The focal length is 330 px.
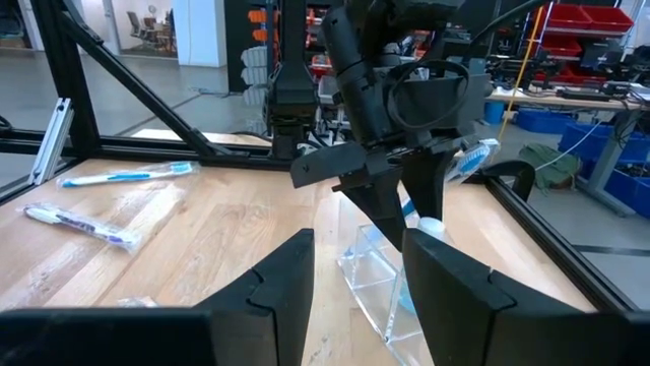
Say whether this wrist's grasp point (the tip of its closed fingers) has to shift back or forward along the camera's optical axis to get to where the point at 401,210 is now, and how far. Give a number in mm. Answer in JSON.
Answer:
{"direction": "forward", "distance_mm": 153}

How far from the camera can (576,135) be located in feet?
9.145

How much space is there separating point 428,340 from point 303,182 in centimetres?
15.8

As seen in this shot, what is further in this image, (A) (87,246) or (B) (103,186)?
(B) (103,186)

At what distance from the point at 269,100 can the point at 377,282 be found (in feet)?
1.111

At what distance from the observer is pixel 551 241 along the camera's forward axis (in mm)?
413

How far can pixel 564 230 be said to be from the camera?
2.043m

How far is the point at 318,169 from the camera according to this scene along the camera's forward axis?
0.218 m

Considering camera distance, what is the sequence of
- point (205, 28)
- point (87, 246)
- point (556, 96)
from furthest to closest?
point (205, 28) → point (556, 96) → point (87, 246)

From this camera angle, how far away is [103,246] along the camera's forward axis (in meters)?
0.375

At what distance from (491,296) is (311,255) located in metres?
0.046

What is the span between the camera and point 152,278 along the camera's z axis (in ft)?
1.103

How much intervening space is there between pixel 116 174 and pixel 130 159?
7.0cm

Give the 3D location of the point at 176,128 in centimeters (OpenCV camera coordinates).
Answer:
(-26.0, -9.7, 56.6)

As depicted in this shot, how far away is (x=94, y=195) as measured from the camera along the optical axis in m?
0.475

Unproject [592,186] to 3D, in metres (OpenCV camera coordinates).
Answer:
(2.066, 0.013, 2.518)

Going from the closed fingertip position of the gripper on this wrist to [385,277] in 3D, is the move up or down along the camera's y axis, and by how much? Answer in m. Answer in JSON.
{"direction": "down", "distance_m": 0.083}

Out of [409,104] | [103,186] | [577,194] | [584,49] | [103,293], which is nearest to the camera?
[409,104]

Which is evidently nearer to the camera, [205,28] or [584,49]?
[584,49]

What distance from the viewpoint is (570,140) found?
9.320 ft

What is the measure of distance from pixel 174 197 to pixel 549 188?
9.573ft

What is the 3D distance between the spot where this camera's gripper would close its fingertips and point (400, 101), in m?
0.163

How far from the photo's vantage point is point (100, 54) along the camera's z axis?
0.517m

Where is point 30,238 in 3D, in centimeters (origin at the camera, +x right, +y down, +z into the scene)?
(-34.6, 6.3, 38.0)

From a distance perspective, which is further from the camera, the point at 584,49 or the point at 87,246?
the point at 584,49

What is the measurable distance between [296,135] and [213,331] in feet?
1.835

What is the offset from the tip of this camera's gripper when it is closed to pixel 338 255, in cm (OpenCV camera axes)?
(0.4, 6.5, 28.0)
